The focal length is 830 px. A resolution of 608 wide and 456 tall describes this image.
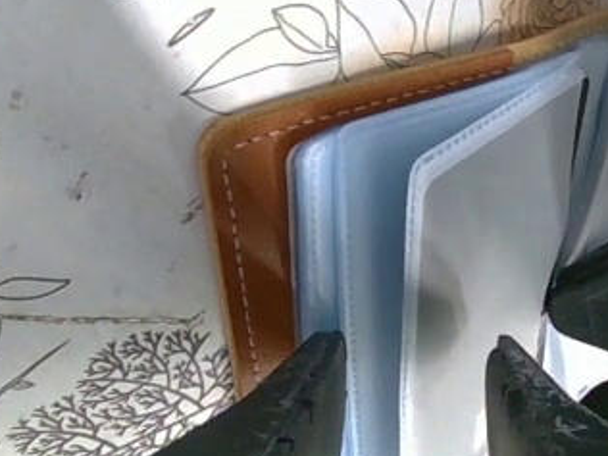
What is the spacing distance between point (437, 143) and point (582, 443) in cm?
6.5

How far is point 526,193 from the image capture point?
0.518 feet

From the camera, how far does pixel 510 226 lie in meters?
0.159

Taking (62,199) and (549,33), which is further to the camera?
(549,33)

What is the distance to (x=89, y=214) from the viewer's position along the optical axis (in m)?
0.122

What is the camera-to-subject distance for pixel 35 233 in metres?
0.119

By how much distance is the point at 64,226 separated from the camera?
0.395 ft

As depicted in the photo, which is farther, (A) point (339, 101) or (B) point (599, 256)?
(B) point (599, 256)

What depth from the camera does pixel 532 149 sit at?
0.504 ft

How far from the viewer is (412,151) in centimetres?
13.9

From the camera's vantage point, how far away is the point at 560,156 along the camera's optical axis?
6.35 inches

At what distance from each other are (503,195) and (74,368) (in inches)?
3.17

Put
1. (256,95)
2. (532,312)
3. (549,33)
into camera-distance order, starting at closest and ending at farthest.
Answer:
(256,95) → (549,33) → (532,312)

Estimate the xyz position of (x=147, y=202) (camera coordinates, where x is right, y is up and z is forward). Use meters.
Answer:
(-0.022, 0.004, 0.126)

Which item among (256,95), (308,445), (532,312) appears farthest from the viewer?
(532,312)

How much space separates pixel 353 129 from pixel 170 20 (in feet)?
0.108

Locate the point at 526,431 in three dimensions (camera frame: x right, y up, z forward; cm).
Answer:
(2.6, -2.4, 9.4)

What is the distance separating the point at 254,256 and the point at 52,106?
0.042 metres

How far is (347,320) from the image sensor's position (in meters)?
0.149

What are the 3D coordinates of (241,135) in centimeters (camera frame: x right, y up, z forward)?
(-0.9, 1.4, 12.8)

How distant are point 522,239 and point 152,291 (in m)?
0.074

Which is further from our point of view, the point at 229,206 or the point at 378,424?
the point at 378,424
